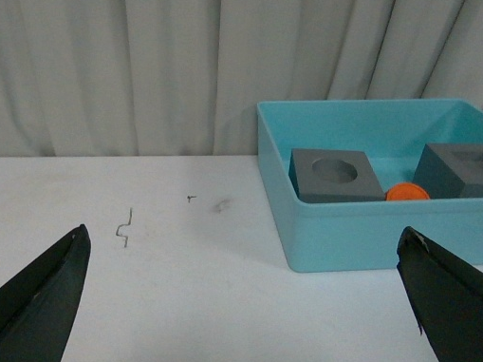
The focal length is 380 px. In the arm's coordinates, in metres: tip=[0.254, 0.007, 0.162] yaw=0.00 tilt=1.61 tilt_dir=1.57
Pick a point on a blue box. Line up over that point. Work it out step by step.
Blue box: at (329, 236)
Where the gripper would land: below the picture
Error right in the picture ≈ 0.123 m
Error up in the picture ≈ 0.214 m
Picture right, in the arm's axes = (cos(yaw), sin(yaw)) = (cos(0.00), sin(0.00)) = (1.000, 0.000)
Picture up, in the arm's axes = (-sin(yaw), cos(yaw)) = (0.000, 1.000)
Move = error right · picture right + error up · picture up = 0.123 · (1.000, 0.000) + 0.214 · (0.000, 1.000) = (0.123, 0.214) m
Goal = tip + move = (0.254, 0.007) + (0.123, 0.214) = (0.377, 0.221) m
Length of the move = √(0.123² + 0.214²) = 0.247 m
Lined up to begin with (within 0.02 m)? 0.247 ≥ 0.02, so no
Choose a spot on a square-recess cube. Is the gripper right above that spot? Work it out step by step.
Square-recess cube: at (452, 169)
Where the gripper would land: below the picture
Error right in the picture ≈ 0.285 m
Error up in the picture ≈ 0.296 m
Picture right, in the arm's axes = (cos(yaw), sin(yaw)) = (cos(0.00), sin(0.00)) = (1.000, 0.000)
Picture up, in the arm's axes = (-sin(yaw), cos(yaw)) = (0.000, 1.000)
Move = error right · picture right + error up · picture up = 0.285 · (1.000, 0.000) + 0.296 · (0.000, 1.000) = (0.285, 0.296) m
Goal = tip + move = (0.254, 0.007) + (0.285, 0.296) = (0.539, 0.303) m
Length of the move = √(0.285² + 0.296²) = 0.411 m
Lined up (within 0.02 m)? 0.411 ≥ 0.02, so no
